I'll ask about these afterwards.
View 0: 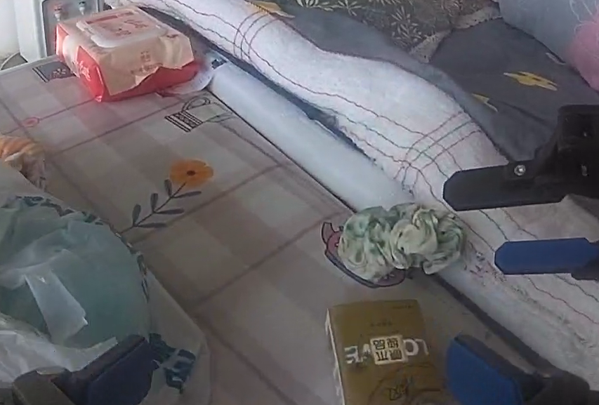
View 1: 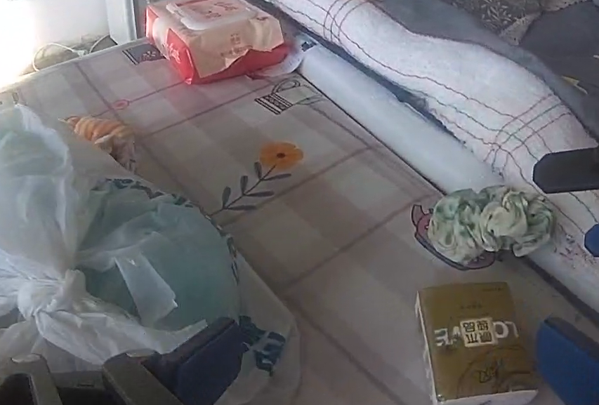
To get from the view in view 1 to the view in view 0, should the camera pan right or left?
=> right
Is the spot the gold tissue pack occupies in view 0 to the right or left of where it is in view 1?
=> left
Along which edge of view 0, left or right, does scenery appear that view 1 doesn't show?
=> right
